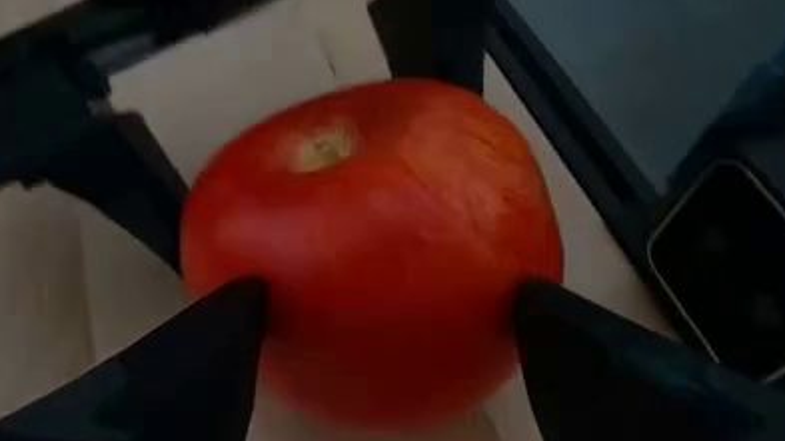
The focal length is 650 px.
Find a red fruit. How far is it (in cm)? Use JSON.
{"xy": [372, 204], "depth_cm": 10.2}
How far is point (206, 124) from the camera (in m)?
0.217
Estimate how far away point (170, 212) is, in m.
0.149
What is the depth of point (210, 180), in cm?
11.7
